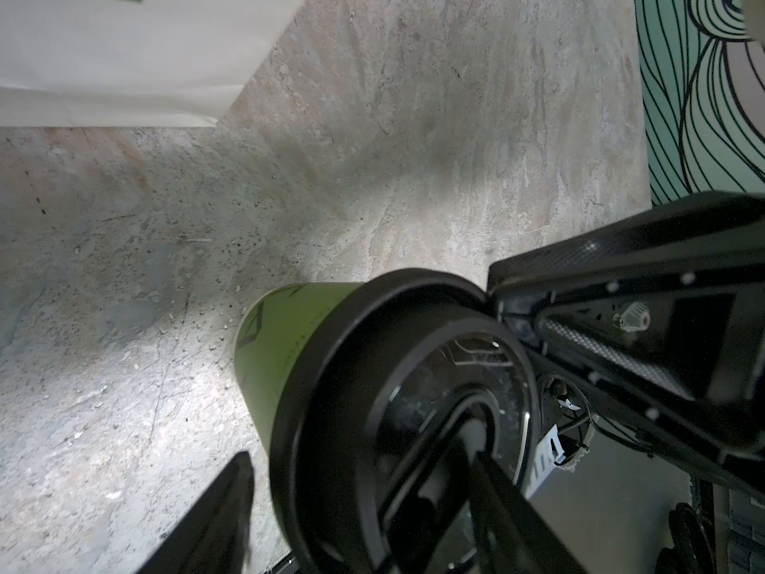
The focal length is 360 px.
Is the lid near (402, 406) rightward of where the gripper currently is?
yes
